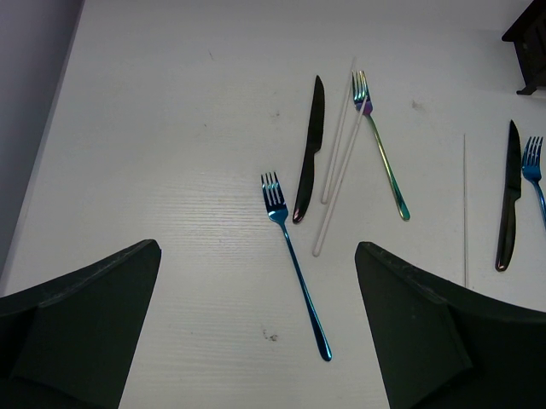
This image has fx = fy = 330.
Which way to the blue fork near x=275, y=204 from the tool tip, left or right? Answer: Right.
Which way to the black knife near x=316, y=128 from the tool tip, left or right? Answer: Right.
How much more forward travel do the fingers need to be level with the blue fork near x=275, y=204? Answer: 6.7 in.
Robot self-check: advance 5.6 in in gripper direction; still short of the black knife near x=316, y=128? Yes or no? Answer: Yes.
